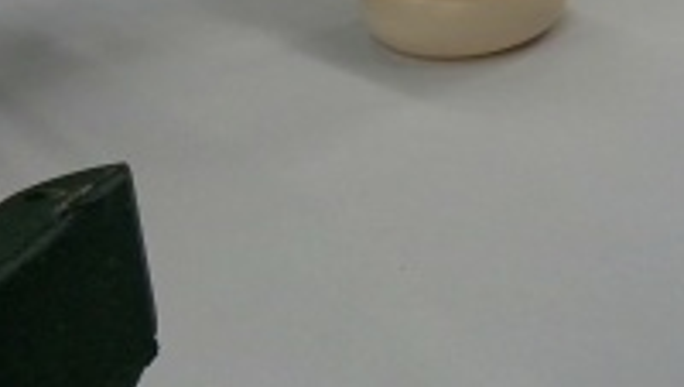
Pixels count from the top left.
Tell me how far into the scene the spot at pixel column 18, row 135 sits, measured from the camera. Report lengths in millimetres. about 353 mm
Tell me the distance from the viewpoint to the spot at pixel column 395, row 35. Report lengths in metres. about 0.345 m
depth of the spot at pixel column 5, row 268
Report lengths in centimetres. about 7.1 cm
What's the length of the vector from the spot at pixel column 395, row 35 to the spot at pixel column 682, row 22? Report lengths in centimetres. about 13.8 cm
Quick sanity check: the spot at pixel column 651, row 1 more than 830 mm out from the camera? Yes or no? no
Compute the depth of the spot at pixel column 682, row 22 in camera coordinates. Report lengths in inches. about 13.2 in
